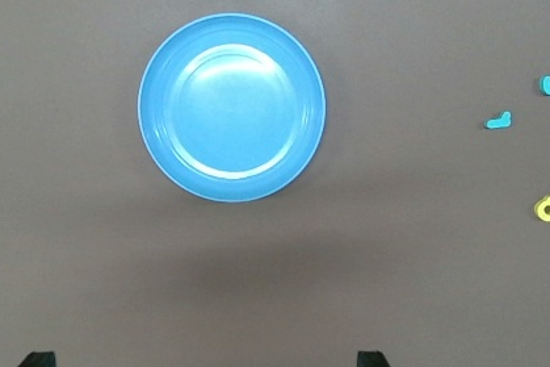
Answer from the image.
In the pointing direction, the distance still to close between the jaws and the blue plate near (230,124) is 39.8 cm.
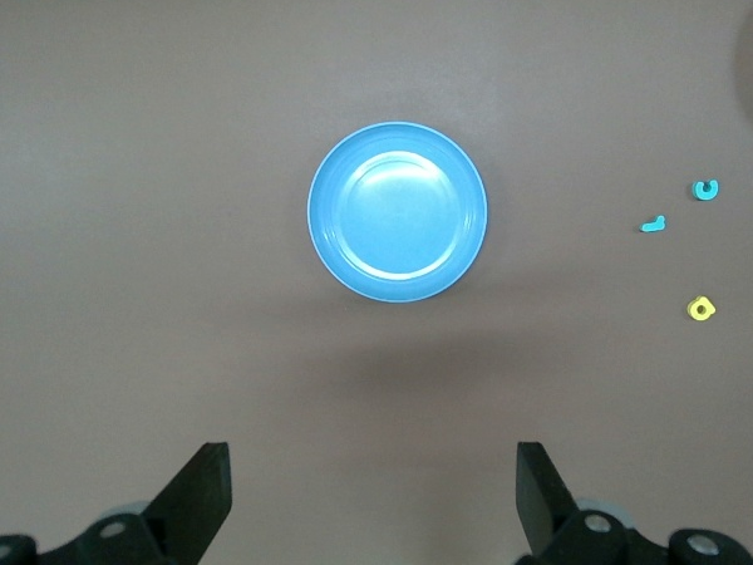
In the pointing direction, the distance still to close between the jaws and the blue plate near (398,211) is 39.6 cm.
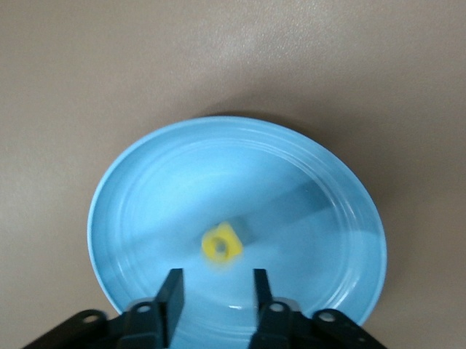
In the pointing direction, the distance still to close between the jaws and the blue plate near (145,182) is 3.0 cm.
